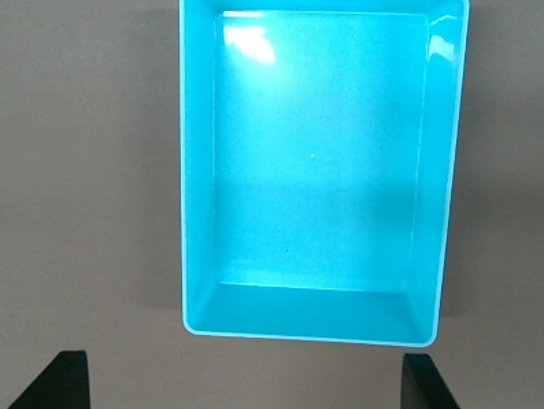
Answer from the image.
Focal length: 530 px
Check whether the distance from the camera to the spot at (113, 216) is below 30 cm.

no

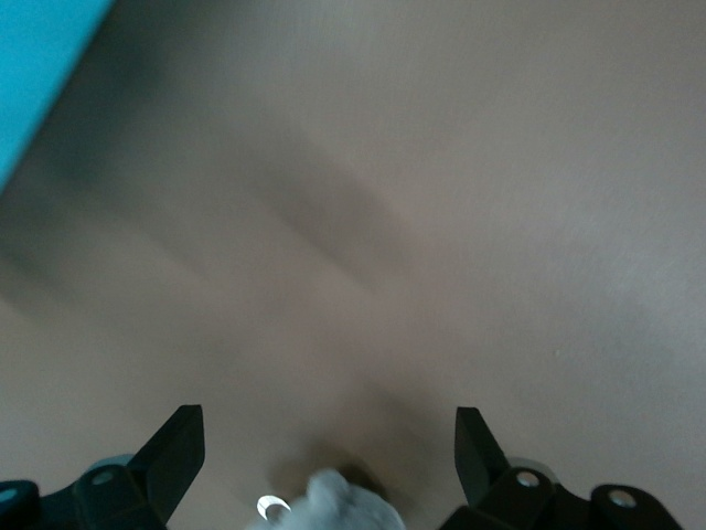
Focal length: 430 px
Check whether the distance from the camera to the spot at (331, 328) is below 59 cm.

yes

